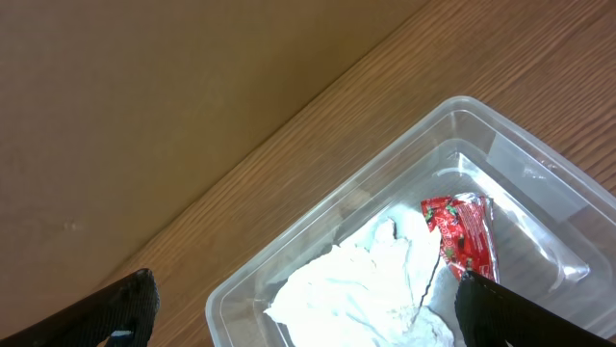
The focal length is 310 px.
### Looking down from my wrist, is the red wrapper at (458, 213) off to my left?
No

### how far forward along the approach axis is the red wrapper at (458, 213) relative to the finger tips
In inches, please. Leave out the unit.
7.6

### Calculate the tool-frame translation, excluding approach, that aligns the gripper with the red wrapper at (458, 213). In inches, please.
right: 6.0 and down: 3.7

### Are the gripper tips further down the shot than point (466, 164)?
Yes

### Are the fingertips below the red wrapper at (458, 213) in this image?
Yes

